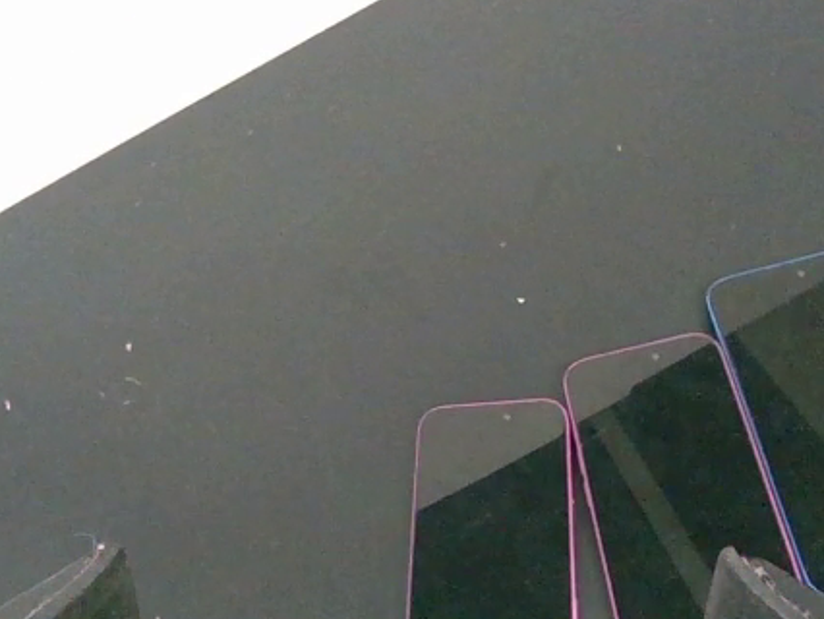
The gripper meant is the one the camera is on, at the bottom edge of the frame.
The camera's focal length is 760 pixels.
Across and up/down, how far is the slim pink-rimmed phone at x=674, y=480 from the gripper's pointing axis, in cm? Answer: Move 10.5 cm to the right and 12.0 cm down.
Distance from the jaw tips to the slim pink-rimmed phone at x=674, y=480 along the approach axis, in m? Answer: Looks like 0.190 m.
